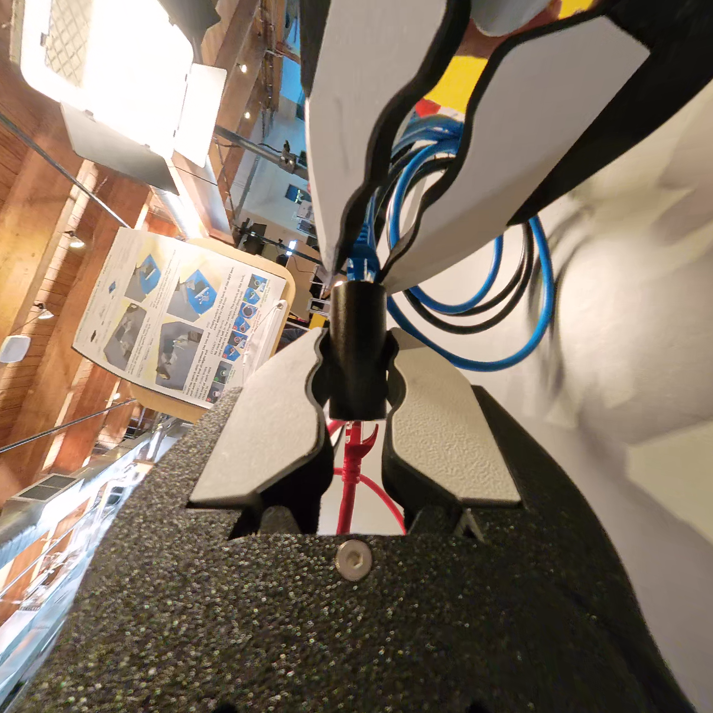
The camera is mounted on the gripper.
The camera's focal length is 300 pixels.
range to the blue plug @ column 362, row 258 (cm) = 12
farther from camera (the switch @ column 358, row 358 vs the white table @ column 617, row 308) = white table
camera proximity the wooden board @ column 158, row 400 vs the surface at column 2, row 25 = wooden board @ column 158, row 400
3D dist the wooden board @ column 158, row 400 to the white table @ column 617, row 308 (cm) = 67
